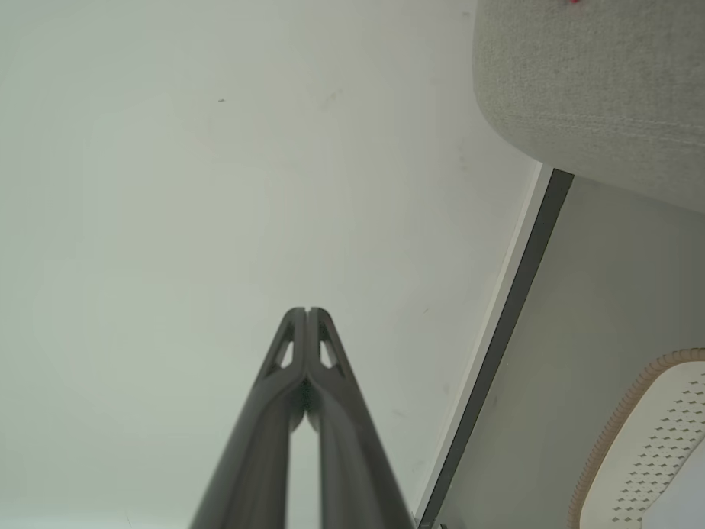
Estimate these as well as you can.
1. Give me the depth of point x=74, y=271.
60.4 cm.
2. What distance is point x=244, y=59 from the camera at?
53.8 cm.
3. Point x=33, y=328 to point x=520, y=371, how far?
96.2 cm.
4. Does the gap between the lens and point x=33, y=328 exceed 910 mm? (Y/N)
N.
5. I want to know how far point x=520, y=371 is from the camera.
77.7 cm.
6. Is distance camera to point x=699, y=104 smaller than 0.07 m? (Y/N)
N.
